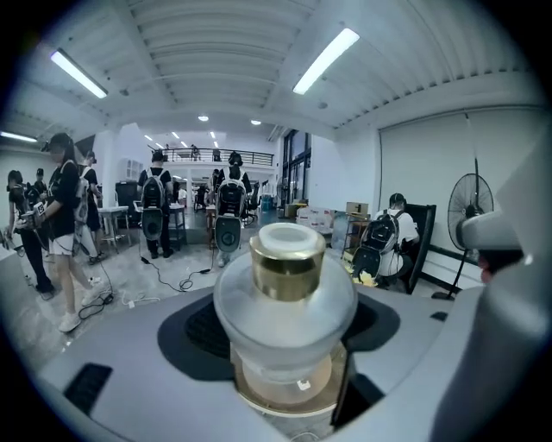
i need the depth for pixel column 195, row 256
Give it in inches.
Approx. 70.5 inches

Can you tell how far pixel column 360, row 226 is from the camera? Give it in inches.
Approx. 71.4 inches

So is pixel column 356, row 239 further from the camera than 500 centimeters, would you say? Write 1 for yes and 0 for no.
0

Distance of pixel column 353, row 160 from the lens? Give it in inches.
Approx. 98.7 inches

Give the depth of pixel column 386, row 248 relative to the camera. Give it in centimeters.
Approx. 108.0 centimeters

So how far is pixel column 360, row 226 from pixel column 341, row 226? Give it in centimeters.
Approx. 46.2 centimeters

